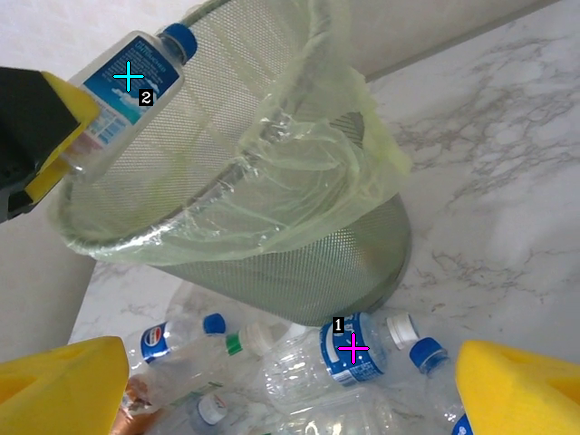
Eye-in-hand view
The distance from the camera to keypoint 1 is 33.2 centimetres.
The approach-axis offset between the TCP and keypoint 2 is 20.2 centimetres.
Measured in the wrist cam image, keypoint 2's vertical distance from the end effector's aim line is 6.0 centimetres up.
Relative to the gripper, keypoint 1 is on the right.
